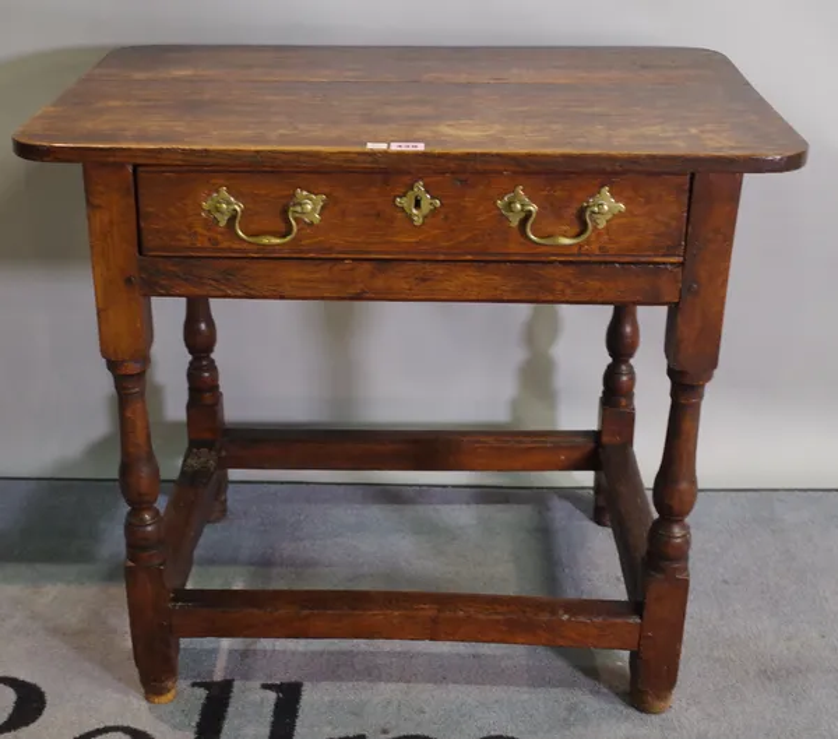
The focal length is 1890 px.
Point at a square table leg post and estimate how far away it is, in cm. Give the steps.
Pixel: (682, 437)
Edge pixels: (648, 710), (715, 173)
Span in pixels = √((715 − 648)² + (710 − 173)²) = 541 px
True span ≈ 60.4 cm
Distance = focal length × true span ÷ span in pixels = 1890 × 60.4 ÷ 541 = 211.0 cm
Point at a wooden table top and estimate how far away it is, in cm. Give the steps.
Pixel: (416, 108)
Edge pixels: (25, 125), (802, 141)
Span in pixels = √((802 − 25)² + (141 − 125)²) = 777 px
True span ≈ 84.9 cm
Distance = focal length × true span ÷ span in pixels = 1890 × 84.9 ÷ 777 = 206.5 cm
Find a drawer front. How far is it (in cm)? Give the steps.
Pixel: (397, 228)
Edge pixels: (141, 211), (682, 220)
Span in pixels = √((682 − 141)² + (220 − 211)²) = 541 px
True span ≈ 56.8 cm
Distance = focal length × true span ÷ span in pixels = 1890 × 56.8 ÷ 541 = 198.4 cm
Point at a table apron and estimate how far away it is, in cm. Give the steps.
Pixel: (411, 282)
Edge pixels: (138, 274), (679, 287)
Span in pixels = √((679 − 138)² + (287 − 274)²) = 541 px
True span ≈ 57.7 cm
Distance = focal length × true span ÷ span in pixels = 1890 × 57.7 ÷ 541 = 201.6 cm
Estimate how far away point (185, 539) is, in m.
2.338
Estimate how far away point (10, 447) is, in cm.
272.4
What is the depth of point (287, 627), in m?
2.216
